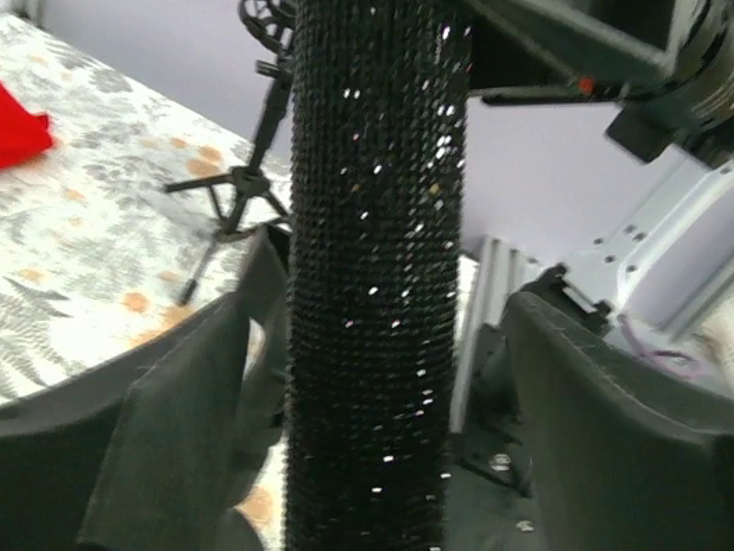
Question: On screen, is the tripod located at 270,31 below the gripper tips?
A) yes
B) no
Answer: B

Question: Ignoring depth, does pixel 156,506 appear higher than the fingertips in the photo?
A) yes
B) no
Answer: B

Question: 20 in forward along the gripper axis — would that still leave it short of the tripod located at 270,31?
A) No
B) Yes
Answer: A

